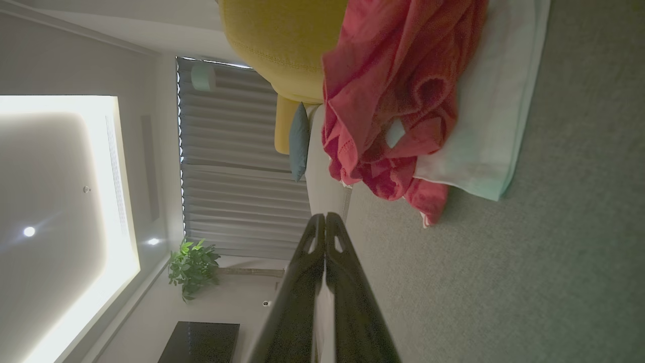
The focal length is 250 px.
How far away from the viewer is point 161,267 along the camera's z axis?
12.698ft

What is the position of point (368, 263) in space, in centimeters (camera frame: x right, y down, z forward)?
(5.6, 7.8, 30.8)

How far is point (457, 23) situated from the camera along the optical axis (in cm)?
14.2

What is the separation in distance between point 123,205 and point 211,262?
131.0 centimetres

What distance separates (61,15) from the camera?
5.069 feet

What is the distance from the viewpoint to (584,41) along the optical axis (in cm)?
10.3

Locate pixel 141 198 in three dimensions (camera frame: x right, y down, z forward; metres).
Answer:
(-2.453, -0.035, 3.319)

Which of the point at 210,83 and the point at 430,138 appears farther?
the point at 210,83

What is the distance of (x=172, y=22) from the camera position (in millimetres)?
1522

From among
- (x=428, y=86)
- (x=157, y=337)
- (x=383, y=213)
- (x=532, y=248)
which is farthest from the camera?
(x=157, y=337)

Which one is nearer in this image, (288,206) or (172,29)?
(172,29)

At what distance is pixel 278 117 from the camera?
9.292 ft

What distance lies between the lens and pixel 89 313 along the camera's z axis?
2.462m

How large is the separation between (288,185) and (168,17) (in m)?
2.711

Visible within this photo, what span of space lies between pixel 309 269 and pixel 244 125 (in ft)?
12.918

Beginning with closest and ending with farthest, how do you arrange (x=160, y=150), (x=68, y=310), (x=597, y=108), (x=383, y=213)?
(x=597, y=108)
(x=383, y=213)
(x=68, y=310)
(x=160, y=150)

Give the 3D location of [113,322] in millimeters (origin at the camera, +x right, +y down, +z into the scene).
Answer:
(-2476, 1432, 2834)

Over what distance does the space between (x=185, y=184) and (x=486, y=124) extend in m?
4.338

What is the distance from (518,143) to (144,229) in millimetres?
4260

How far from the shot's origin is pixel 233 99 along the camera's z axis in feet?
11.535

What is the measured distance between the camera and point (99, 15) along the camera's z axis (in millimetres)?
1475

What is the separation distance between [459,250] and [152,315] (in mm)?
3895

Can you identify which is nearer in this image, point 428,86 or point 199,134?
point 428,86
